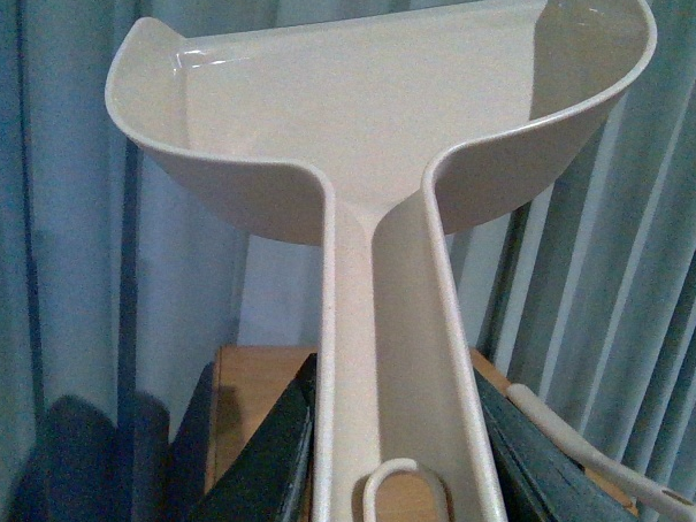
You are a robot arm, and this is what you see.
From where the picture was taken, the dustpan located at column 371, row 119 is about 0.227 m away.
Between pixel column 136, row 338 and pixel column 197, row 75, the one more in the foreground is pixel column 197, row 75.
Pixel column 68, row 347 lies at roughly 0.640 m from the camera.
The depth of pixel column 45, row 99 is 0.534 m.
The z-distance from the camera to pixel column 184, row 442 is 0.775 m.
